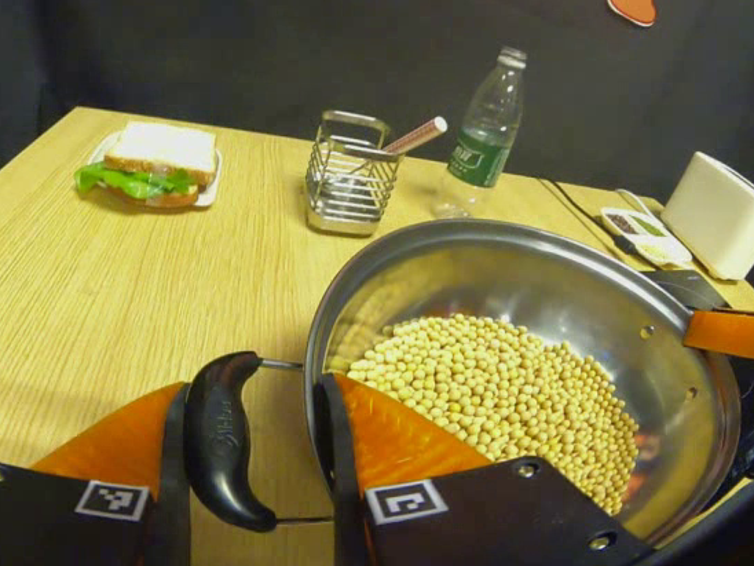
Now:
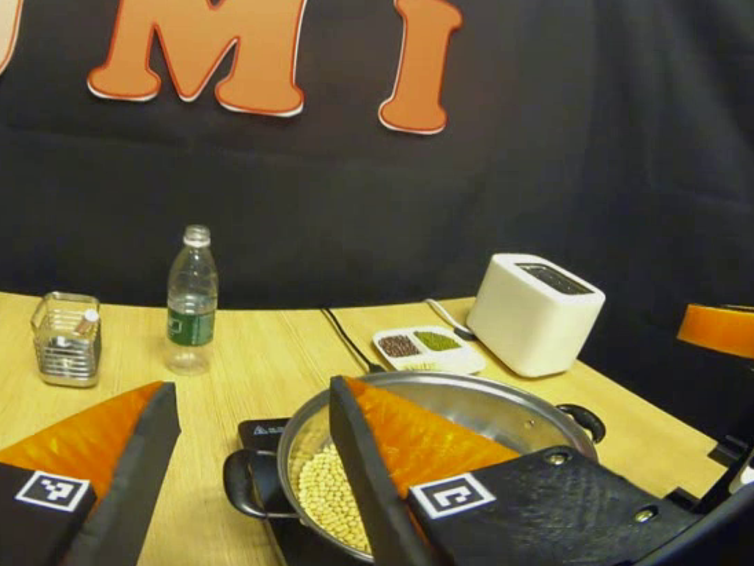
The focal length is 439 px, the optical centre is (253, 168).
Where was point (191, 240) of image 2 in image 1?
[511, 59]
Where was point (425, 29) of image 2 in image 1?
out of view
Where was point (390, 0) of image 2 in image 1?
out of view
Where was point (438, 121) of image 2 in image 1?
[649, 16]
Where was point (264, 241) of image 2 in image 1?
hidden
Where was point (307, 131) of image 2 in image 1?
out of view
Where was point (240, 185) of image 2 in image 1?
[486, 38]
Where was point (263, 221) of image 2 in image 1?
hidden
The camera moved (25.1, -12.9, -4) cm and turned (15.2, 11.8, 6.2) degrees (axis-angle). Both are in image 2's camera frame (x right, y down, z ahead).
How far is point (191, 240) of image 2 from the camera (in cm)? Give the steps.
Match in image 1: (511, 59)
Lens distortion: too large to triangulate
Depth ≈ 52.1 cm
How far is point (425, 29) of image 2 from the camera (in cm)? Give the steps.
Match in image 1: out of view, so can't triangulate
Depth ≈ 77.2 cm
